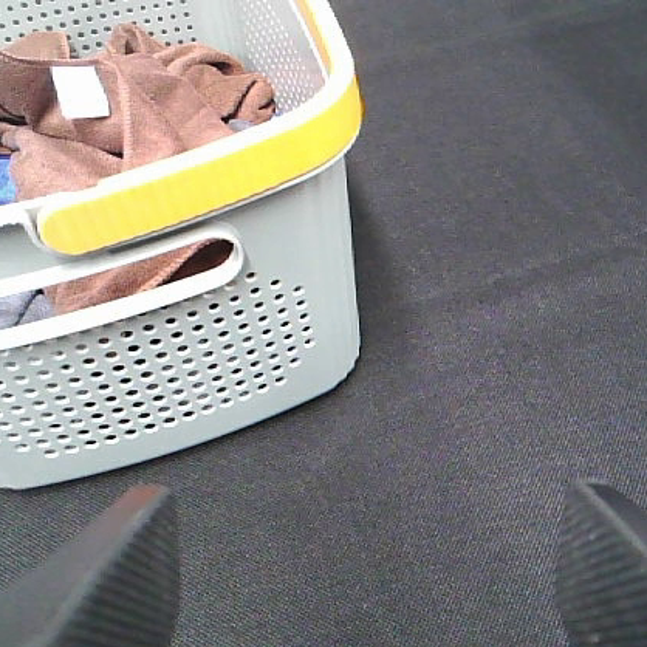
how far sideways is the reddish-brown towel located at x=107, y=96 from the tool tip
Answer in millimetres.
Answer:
152 mm to the left
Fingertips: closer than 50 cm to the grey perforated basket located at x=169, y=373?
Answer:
yes
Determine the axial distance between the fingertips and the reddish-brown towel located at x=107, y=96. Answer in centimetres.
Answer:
39.3 cm
